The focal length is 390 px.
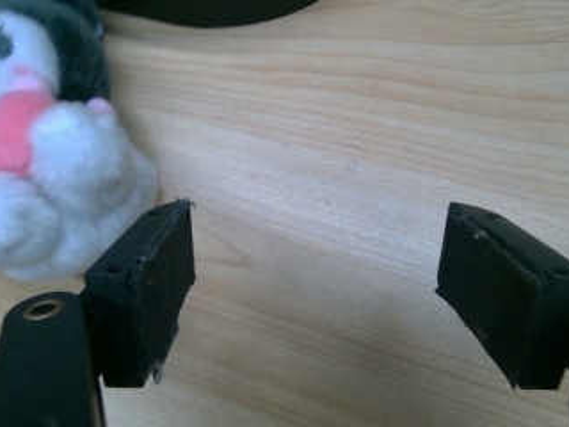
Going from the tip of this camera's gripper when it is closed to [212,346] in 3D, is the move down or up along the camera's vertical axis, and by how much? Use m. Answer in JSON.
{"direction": "down", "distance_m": 0.035}

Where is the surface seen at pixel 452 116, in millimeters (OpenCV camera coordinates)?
(66, -38, 151)

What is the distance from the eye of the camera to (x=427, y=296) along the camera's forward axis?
0.124 m

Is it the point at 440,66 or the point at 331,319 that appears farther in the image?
the point at 440,66

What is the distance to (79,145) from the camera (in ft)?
0.306

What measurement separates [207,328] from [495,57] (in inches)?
6.20

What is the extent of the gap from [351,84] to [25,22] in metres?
0.114

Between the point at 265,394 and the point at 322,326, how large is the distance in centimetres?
2.6

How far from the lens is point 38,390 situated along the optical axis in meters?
0.048

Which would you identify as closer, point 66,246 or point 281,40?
point 66,246

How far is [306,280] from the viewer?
0.128m

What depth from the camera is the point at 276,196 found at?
14.0cm

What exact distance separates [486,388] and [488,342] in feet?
0.146

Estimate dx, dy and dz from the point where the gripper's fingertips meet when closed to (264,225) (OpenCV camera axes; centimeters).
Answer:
(-1.6, -0.2, 2.4)

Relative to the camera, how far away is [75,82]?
122mm

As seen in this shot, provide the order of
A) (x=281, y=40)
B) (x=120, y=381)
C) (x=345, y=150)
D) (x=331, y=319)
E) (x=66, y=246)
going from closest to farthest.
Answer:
(x=120, y=381) → (x=66, y=246) → (x=331, y=319) → (x=345, y=150) → (x=281, y=40)

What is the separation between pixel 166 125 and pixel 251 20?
0.211ft

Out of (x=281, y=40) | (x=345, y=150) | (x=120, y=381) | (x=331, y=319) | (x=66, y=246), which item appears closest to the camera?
(x=120, y=381)

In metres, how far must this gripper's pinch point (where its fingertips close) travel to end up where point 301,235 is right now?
0.022

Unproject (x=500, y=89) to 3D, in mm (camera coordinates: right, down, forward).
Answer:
(87, -50, 155)

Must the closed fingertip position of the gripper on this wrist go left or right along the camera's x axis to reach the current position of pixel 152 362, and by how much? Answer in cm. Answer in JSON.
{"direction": "left", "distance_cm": 3.4}

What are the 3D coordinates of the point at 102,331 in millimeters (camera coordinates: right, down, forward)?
(-32, 21, 67)

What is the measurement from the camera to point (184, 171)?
0.146m

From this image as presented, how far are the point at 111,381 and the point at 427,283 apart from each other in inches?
3.78

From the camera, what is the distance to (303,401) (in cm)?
11.3

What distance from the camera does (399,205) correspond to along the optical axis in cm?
13.7

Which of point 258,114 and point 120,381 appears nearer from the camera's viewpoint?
point 120,381
